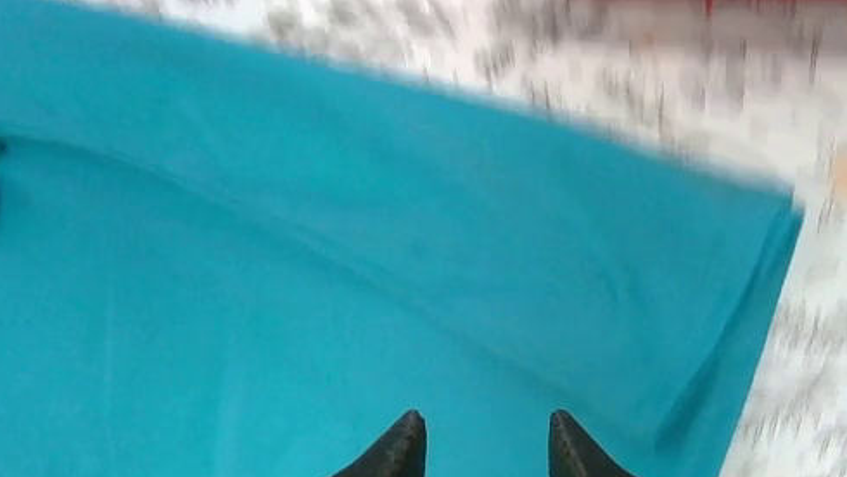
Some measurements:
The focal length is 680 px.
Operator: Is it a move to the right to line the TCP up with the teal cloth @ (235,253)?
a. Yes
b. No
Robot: b. No
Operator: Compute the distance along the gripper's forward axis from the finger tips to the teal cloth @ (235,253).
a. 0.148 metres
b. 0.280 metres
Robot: a. 0.148 metres
